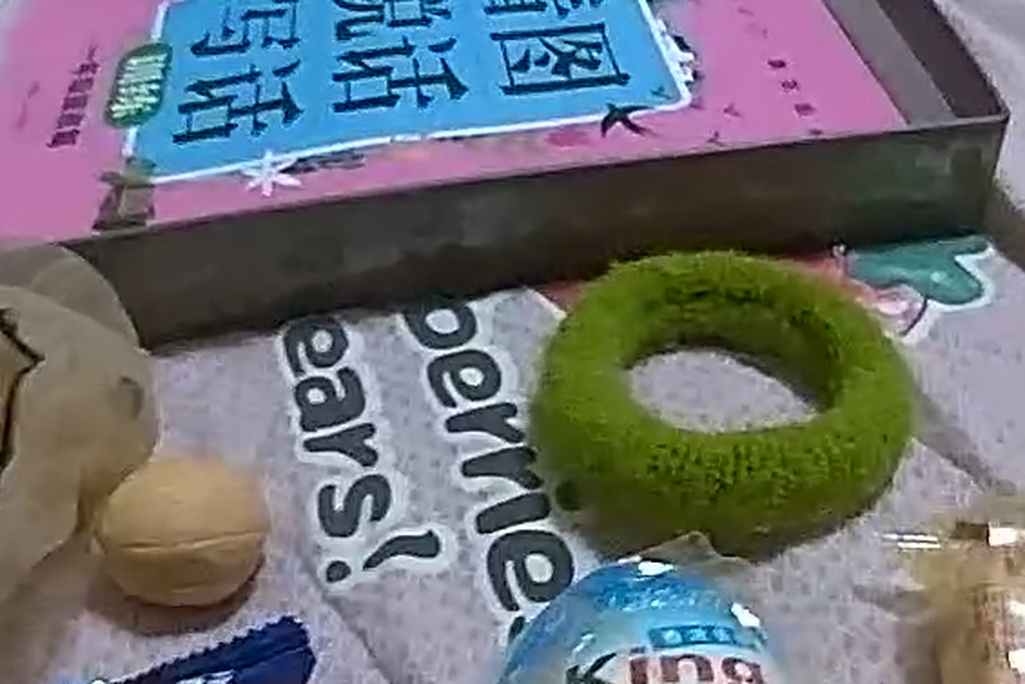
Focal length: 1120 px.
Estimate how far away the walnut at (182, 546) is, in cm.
21.7
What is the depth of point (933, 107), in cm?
30.6
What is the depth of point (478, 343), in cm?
26.6
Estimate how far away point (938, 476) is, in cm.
22.3
